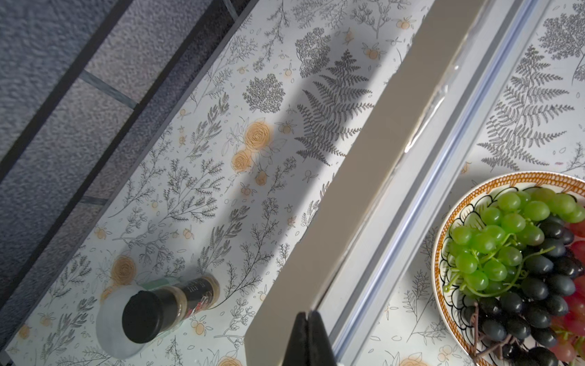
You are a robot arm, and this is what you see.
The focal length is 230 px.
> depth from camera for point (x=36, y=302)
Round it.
36 cm.
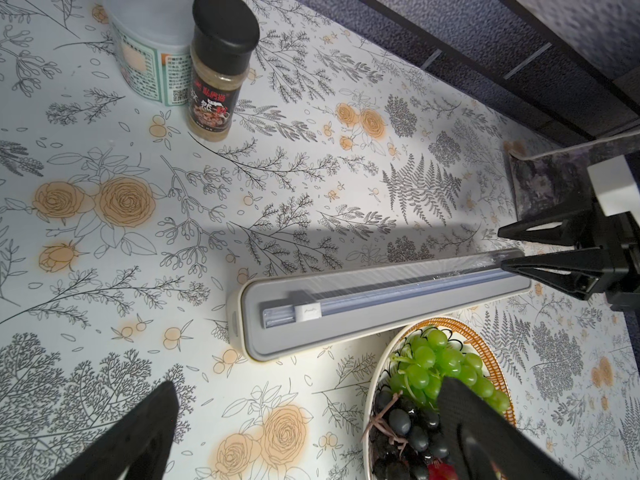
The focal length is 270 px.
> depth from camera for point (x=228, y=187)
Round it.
25 cm.
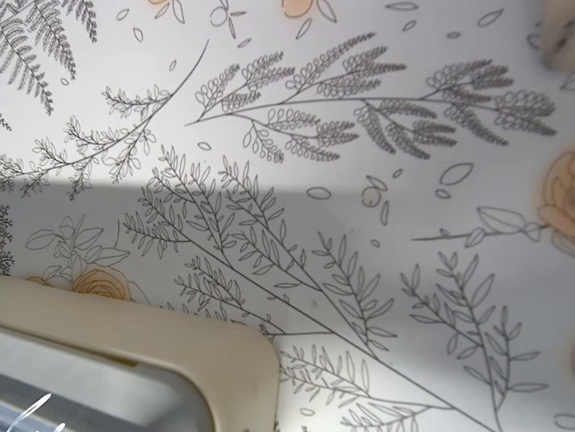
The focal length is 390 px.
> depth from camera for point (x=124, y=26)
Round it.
17 cm.
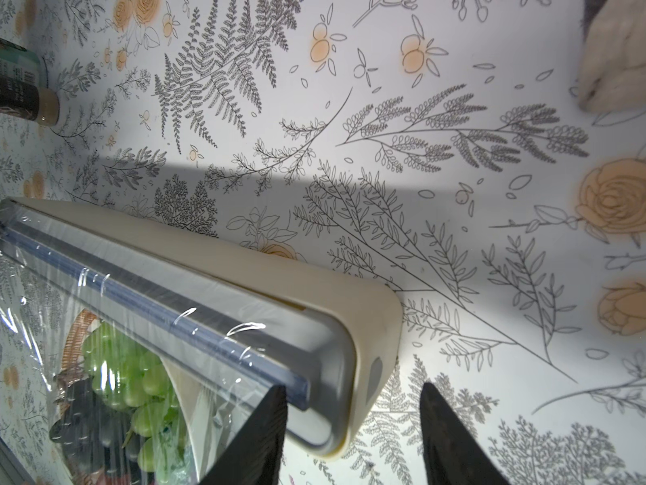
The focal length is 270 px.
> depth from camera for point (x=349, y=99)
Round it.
15 cm.
